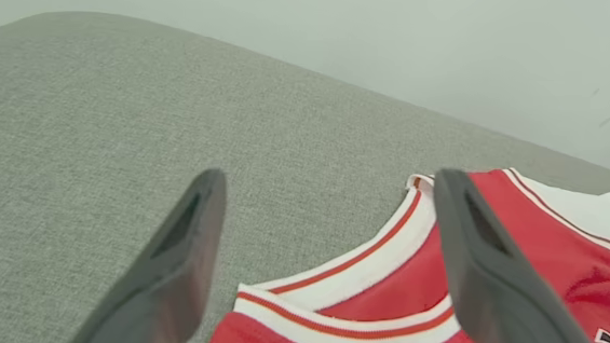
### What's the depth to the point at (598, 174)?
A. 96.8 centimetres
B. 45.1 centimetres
B.

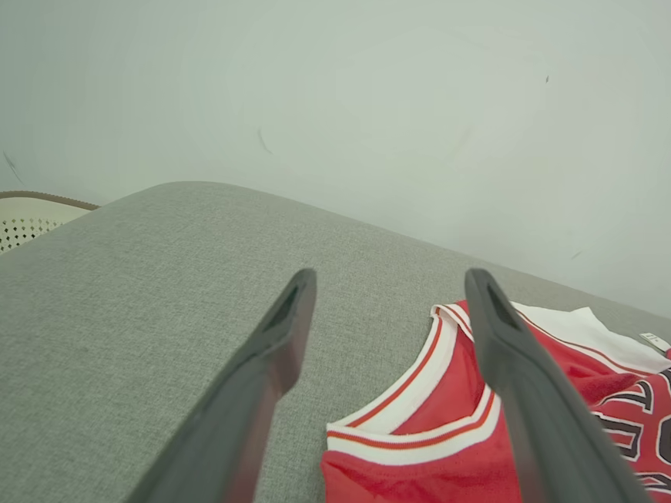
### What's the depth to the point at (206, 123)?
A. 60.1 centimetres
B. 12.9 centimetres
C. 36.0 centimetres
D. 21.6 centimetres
A.

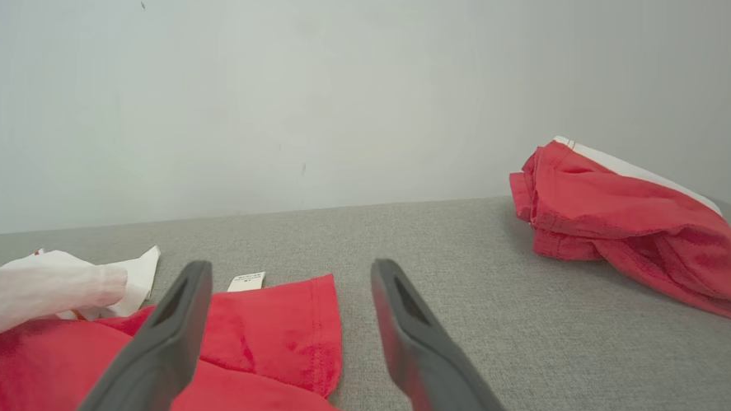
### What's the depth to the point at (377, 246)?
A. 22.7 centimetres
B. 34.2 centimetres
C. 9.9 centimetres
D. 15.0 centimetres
B.

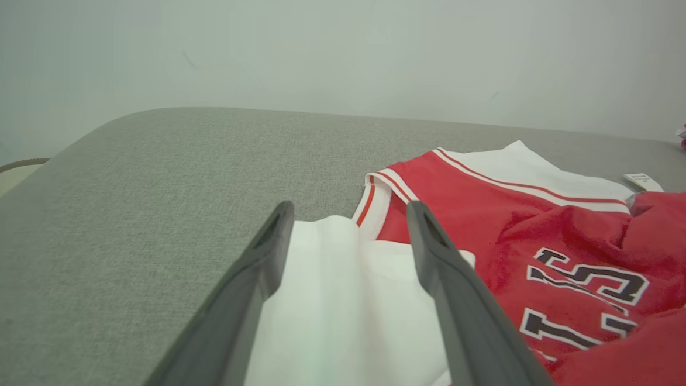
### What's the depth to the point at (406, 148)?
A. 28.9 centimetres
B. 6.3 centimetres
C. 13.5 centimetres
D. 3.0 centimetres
A.

